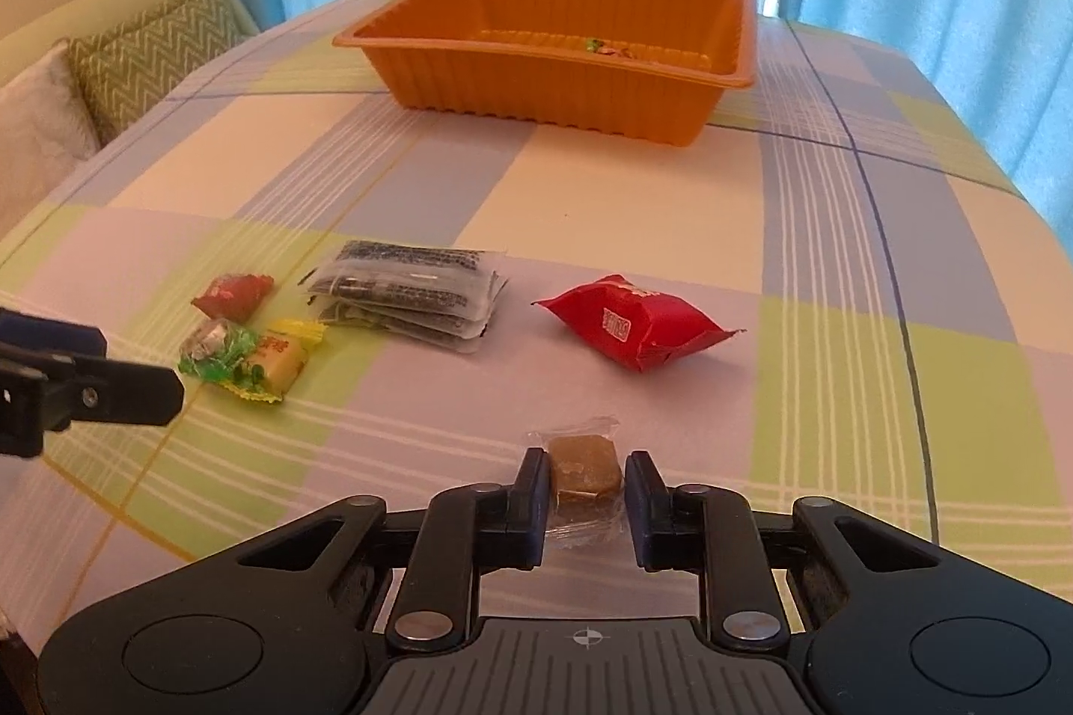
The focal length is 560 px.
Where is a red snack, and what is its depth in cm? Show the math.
Position in the image: (640, 327)
Endpoints: (616, 360), (651, 291)
Size in pixels = sqrt((651 - 616)**2 + (360 - 291)**2) = 77 px
True size ~ 2.8 cm
Distance from the camera = focal length * true size / size in pixels = 560 * 2.8 / 77 = 20.4 cm
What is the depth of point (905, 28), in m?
0.612
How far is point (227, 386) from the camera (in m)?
0.183
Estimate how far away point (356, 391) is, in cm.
19.8
